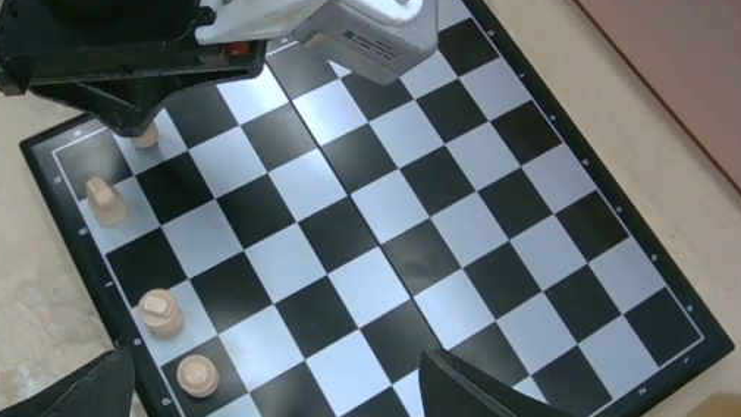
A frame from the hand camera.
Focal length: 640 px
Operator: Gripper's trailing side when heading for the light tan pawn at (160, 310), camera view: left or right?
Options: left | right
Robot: right
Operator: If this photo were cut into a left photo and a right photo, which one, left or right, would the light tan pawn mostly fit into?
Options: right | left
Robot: left
